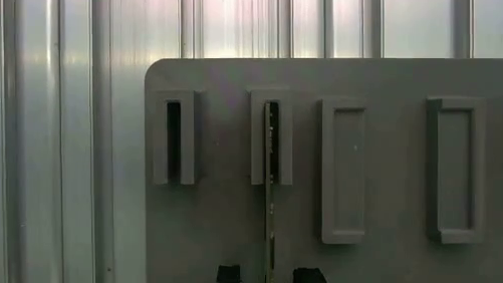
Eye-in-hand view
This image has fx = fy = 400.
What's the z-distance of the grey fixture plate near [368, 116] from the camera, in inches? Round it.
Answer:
Along the camera's viewing axis, the grey fixture plate near [368, 116] is 7 inches out.
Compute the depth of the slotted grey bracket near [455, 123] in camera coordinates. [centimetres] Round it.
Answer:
The camera sees the slotted grey bracket near [455, 123] at a depth of 16 centimetres.
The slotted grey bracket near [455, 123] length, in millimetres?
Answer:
Physically, the slotted grey bracket near [455, 123] is about 58 millimetres in length.
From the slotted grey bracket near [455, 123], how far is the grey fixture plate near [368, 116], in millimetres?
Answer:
Measured in 3D, the distance from the slotted grey bracket near [455, 123] to the grey fixture plate near [368, 116] is 34 millimetres.
